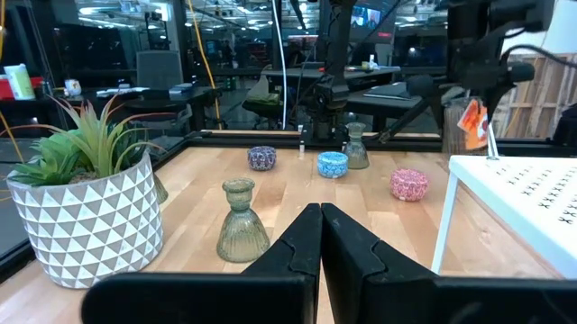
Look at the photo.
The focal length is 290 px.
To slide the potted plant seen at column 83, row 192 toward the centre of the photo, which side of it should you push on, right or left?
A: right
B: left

B

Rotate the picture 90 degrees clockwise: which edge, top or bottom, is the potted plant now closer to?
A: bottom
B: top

B

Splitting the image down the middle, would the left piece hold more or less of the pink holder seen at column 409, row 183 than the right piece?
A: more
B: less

B

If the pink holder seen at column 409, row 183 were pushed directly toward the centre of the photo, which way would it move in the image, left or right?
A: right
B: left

B

